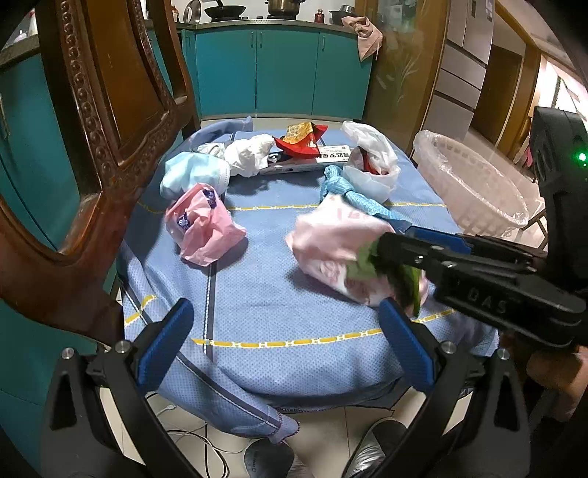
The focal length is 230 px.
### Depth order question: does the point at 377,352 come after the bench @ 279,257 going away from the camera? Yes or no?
no

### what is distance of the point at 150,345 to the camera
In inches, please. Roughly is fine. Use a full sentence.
The distance from the camera to the point at 150,345 comes out to 3 inches.

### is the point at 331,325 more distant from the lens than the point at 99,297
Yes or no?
yes

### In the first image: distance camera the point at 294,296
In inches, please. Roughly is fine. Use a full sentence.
The z-distance from the camera to the point at 294,296 is 8 inches.

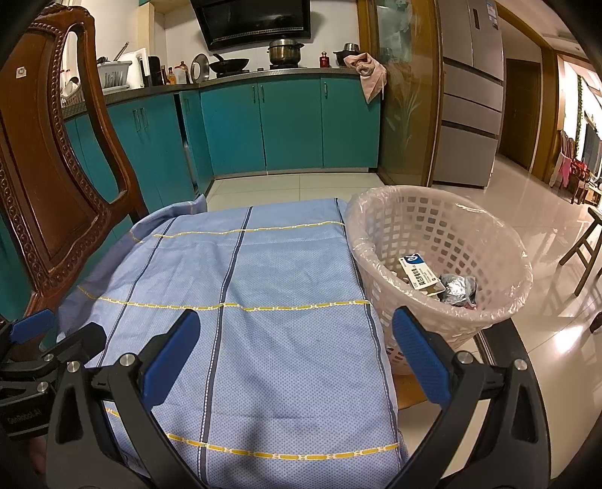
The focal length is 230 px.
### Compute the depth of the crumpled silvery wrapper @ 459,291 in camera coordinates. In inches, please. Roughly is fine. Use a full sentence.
The z-distance from the camera to the crumpled silvery wrapper @ 459,291 is 12 inches.

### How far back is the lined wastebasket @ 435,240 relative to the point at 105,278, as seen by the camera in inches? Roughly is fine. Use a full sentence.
The offset in depth of the lined wastebasket @ 435,240 relative to the point at 105,278 is 3 inches.

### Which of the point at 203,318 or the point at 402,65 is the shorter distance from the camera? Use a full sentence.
From the camera's viewpoint, the closer of the point at 203,318 and the point at 402,65 is the point at 203,318.

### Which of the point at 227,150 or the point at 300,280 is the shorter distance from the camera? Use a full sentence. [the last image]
Depth-wise, of the point at 227,150 and the point at 300,280, the nearer is the point at 300,280.

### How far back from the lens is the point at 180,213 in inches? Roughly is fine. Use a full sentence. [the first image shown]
The photo places the point at 180,213 at a depth of 7 inches.

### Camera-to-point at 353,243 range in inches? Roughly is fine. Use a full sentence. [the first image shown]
The point at 353,243 is at a depth of 7 inches.

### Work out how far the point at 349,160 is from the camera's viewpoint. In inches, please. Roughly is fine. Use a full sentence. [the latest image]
The camera is separated from the point at 349,160 by 63 inches.

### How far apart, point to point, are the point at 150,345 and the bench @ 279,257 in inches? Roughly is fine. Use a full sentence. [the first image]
Measured point to point, the point at 150,345 and the bench @ 279,257 are 6 inches apart.

